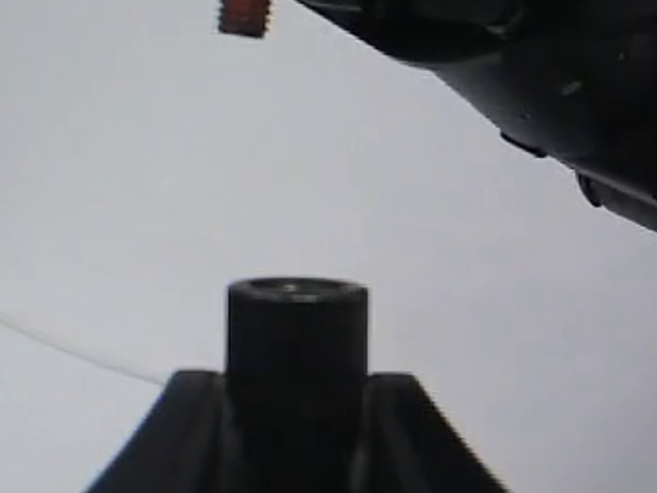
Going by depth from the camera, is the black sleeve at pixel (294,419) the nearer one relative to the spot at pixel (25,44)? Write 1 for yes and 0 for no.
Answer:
1
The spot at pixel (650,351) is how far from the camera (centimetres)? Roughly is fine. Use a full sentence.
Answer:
From the viewpoint of this photo, the spot at pixel (650,351) is 66cm away.
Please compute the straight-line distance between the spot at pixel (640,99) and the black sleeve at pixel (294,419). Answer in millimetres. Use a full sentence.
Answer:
From the spot at pixel (640,99) to the black sleeve at pixel (294,419) it is 189mm.
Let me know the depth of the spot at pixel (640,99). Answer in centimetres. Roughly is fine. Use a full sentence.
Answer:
Looking through the camera, the spot at pixel (640,99) is about 26cm away.
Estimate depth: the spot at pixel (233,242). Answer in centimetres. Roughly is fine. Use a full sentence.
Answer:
Looking through the camera, the spot at pixel (233,242) is about 72cm away.
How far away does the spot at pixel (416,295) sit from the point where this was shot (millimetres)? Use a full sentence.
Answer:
The spot at pixel (416,295) appears at a camera distance of 695mm.
